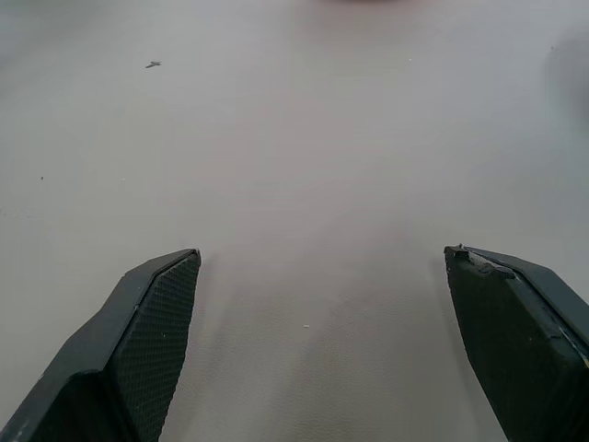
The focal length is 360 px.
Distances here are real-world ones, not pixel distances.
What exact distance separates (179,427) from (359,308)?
5.5 centimetres

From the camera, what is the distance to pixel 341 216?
0.118m

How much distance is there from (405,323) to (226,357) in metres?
0.049

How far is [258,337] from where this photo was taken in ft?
0.328

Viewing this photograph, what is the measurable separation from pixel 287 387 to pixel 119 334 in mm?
48

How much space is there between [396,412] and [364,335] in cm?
2.0

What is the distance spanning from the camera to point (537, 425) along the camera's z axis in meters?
0.063

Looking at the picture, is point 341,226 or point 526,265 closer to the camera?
point 526,265

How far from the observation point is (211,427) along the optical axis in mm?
87

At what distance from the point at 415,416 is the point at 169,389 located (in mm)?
57

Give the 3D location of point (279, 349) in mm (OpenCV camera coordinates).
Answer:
(-2, 35, 98)

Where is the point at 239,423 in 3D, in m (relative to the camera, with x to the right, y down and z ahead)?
(-0.012, 0.049, 0.087)

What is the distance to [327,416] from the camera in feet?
0.286

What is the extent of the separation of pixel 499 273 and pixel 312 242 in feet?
0.176

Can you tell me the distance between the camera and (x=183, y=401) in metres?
0.091

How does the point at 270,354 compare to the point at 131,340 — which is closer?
the point at 131,340

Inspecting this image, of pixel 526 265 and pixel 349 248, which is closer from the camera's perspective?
pixel 526 265

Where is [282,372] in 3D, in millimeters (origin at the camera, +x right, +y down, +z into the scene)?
(-1, 40, 95)

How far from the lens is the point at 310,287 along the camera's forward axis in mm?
106

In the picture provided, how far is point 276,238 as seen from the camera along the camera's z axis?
4.53 inches

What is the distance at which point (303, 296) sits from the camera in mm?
105
